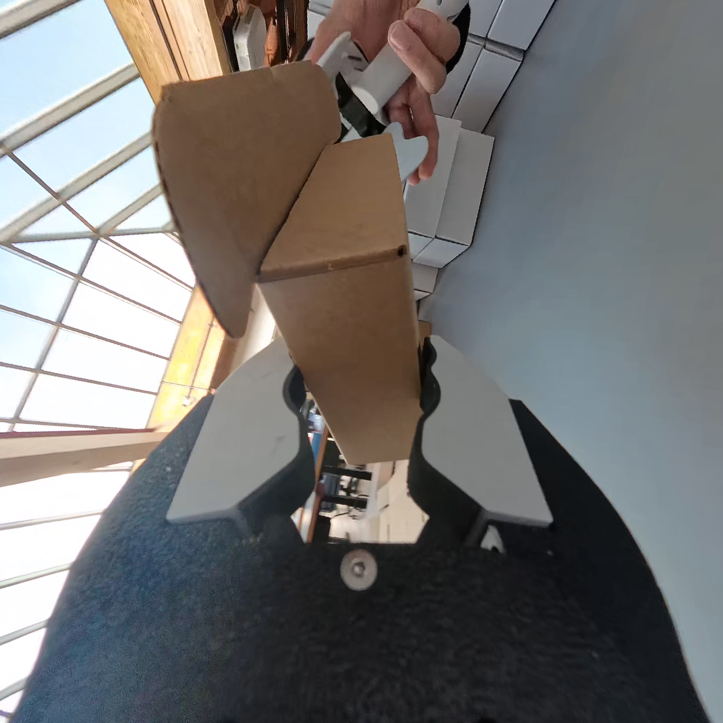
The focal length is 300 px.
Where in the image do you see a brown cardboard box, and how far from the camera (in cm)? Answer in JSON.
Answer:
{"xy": [352, 332], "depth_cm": 9.1}

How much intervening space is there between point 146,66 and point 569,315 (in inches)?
239.83

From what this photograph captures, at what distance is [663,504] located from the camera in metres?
0.138

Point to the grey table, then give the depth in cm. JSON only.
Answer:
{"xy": [586, 274], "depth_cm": 21.0}

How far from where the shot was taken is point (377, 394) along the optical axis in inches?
4.36

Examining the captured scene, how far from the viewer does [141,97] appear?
4442 millimetres

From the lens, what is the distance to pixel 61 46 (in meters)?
3.451

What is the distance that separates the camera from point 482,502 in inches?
2.46

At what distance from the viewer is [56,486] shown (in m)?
4.912

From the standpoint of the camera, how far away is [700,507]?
0.125 meters

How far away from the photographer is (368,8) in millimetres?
229

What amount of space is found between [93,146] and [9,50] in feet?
3.979

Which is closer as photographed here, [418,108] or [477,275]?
[418,108]

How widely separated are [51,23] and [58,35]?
107 mm

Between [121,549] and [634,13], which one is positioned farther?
[634,13]

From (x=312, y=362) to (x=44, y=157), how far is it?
20.451 ft

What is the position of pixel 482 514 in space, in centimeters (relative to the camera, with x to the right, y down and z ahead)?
(2.4, 3.1, 6.1)

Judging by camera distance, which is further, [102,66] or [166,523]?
[102,66]

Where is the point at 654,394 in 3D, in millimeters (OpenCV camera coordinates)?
(146, 16, 151)
